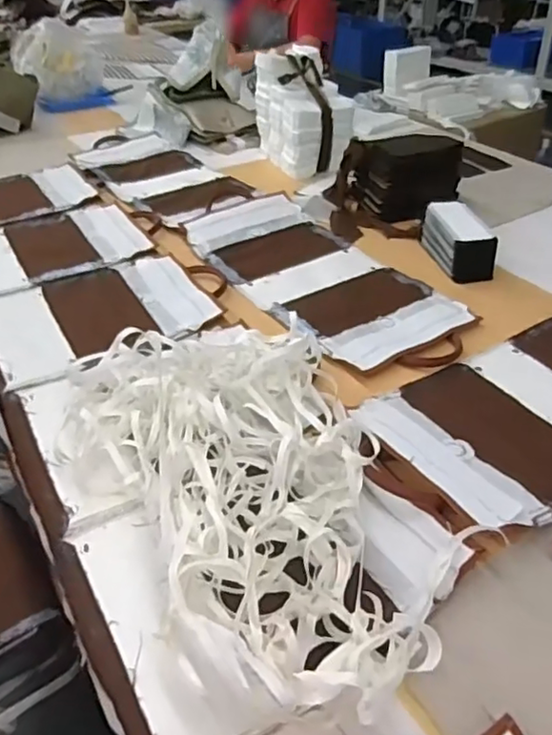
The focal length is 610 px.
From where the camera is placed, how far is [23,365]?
817 mm

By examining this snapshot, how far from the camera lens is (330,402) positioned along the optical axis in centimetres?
71.9

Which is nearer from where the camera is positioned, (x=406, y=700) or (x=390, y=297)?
(x=406, y=700)

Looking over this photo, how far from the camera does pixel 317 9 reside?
2.094 m

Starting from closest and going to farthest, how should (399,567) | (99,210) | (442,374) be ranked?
(399,567) → (442,374) → (99,210)

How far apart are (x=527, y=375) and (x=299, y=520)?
16.77 inches

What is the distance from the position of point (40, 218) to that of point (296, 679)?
102.6 cm

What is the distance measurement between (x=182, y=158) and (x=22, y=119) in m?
0.512

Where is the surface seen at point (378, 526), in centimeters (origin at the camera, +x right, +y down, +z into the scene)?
(9.9, 15.3, 59.1)

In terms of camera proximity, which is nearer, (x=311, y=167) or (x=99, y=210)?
(x=99, y=210)

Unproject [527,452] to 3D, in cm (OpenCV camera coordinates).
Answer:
(28.8, 9.7, 68.7)

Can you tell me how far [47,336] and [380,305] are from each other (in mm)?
485

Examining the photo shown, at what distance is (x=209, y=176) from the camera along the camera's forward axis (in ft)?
4.558

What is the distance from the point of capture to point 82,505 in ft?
2.071

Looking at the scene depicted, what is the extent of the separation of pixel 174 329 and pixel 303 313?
0.191 meters

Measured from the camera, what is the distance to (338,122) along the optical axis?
131.5 cm

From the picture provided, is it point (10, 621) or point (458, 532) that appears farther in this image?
point (10, 621)

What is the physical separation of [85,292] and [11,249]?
10.71 inches

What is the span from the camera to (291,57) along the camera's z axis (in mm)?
1340

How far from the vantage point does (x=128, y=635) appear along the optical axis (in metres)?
0.515

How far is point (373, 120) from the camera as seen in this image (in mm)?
1656

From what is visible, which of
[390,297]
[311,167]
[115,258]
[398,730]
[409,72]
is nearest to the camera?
[398,730]

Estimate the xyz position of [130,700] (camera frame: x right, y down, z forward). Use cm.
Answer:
(-11.0, 25.1, 47.7)
